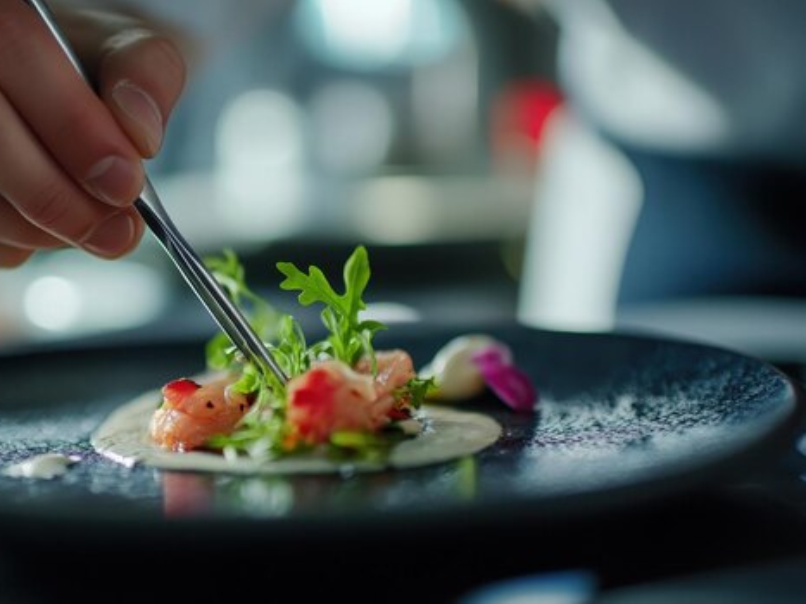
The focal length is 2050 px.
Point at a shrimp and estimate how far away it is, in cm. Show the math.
Pixel: (347, 397)
Opposite edges: (287, 416), (415, 373)
Span in the image = √((415 − 287)² + (416 − 373)²) = 135 px
Physical span ≈ 3.4 cm
Depth = focal length × physical span ÷ span in the image = 2050 × 3.4 ÷ 135 = 51.6 cm
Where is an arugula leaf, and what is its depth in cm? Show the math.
Pixel: (337, 306)
Opposite edges: (316, 266), (363, 356)
Span in the image = √((363 − 316)² + (356 − 266)²) = 102 px
Physical span ≈ 2.8 cm
Depth = focal length × physical span ÷ span in the image = 2050 × 2.8 ÷ 102 = 56.3 cm
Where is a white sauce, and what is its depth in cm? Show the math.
Pixel: (404, 454)
Opposite edges: (94, 444), (501, 434)
Span in the image = √((501 − 94)² + (444 − 434)²) = 407 px
Physical span ≈ 10.8 cm
Depth = focal length × physical span ÷ span in the image = 2050 × 10.8 ÷ 407 = 54.4 cm
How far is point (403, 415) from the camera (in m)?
0.55
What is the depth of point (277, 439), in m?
0.51
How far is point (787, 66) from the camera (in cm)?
84.2
